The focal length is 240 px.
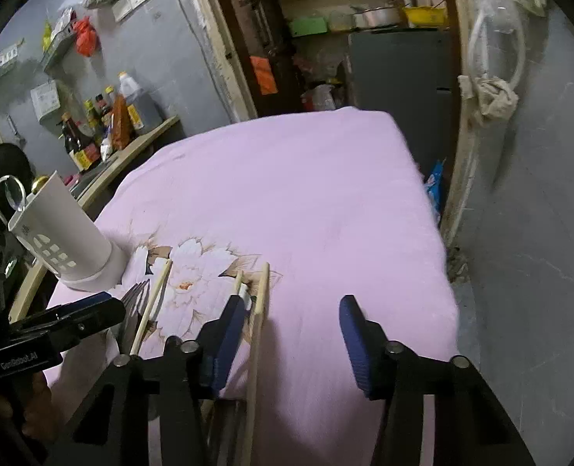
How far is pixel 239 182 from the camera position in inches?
10.01

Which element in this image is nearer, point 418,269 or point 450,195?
point 418,269

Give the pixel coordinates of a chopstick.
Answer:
(259, 328)

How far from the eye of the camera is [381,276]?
14.3cm

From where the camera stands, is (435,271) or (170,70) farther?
(170,70)

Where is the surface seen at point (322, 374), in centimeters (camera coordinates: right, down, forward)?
(1.9, 7.5, 11.0)

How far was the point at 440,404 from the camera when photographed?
5.3cm

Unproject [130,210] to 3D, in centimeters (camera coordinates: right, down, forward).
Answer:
(-22.2, -3.4, 28.6)

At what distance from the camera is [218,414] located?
0.330 ft

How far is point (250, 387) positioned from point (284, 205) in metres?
0.15

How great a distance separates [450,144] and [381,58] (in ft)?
1.41

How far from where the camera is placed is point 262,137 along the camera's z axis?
1.043 ft

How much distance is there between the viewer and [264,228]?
19.8cm

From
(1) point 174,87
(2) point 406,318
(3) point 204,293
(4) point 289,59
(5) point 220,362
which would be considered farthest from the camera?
(4) point 289,59

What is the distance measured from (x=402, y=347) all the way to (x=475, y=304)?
97.8 centimetres

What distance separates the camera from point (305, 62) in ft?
4.52

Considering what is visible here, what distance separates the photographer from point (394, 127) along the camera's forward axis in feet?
0.92

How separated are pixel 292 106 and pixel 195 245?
136.6cm
